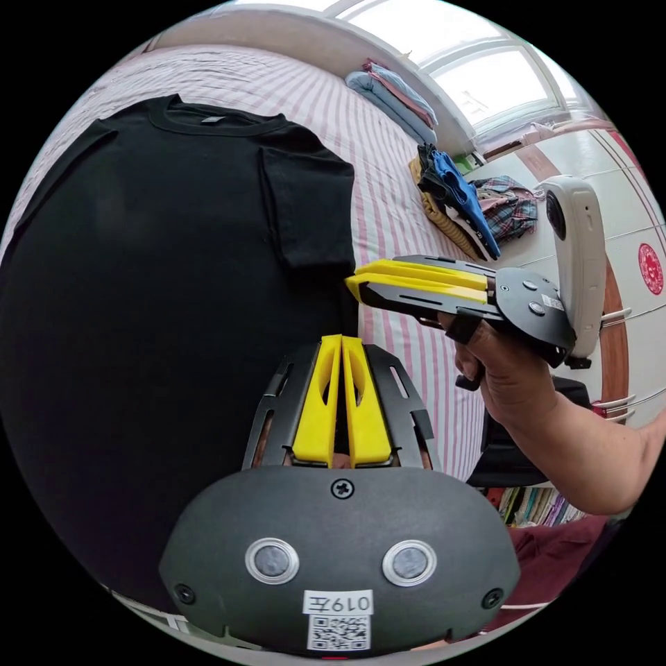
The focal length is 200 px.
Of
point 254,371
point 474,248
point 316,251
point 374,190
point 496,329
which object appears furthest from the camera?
point 474,248

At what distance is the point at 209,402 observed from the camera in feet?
0.39

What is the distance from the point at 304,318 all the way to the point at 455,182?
50.1 centimetres

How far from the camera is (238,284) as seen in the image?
0.474ft

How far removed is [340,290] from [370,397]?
0.14m

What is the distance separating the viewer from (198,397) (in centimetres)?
11.4

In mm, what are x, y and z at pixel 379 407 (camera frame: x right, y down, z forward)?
(18, 29, 78)

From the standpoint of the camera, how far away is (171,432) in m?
0.10

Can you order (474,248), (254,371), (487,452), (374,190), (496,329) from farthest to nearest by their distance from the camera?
1. (487,452)
2. (474,248)
3. (374,190)
4. (254,371)
5. (496,329)

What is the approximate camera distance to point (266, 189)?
0.554 feet

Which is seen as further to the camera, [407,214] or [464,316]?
[407,214]

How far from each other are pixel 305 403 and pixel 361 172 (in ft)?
1.33

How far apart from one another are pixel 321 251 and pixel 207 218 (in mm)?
116

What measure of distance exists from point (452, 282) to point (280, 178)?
216 millimetres

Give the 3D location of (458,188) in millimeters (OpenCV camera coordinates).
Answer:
(294, -359, 329)

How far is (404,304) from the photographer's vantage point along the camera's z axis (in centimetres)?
11.5

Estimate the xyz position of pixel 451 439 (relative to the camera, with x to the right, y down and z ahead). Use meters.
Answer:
(0.219, 0.190, 0.306)

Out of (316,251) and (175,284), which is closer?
(175,284)

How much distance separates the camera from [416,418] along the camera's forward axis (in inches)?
2.86

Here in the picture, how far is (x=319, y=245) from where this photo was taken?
0.627ft

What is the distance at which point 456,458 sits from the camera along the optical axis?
0.32 metres

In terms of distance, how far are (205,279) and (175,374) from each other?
7.4cm

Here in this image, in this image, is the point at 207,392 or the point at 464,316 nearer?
the point at 464,316
